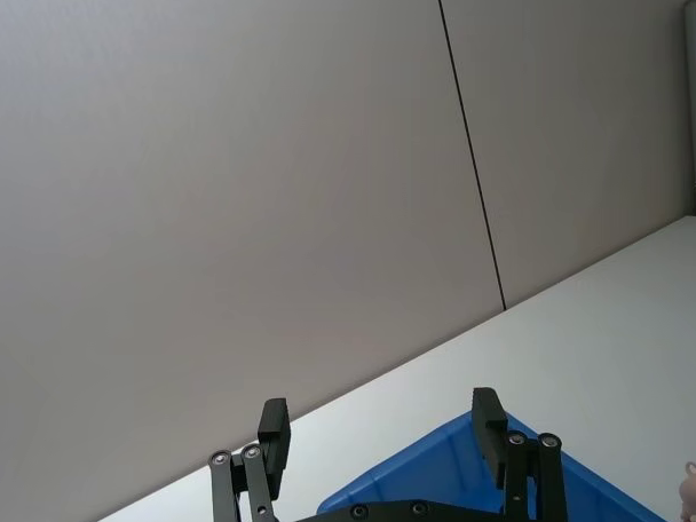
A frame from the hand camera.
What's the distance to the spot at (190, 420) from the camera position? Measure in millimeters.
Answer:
Looks like 533 mm.
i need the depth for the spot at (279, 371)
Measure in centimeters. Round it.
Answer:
The spot at (279, 371) sits about 57 cm away.
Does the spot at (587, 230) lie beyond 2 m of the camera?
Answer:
No.
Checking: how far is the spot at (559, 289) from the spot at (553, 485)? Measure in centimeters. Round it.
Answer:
It's about 61 cm.
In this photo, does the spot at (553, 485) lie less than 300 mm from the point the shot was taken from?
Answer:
Yes.
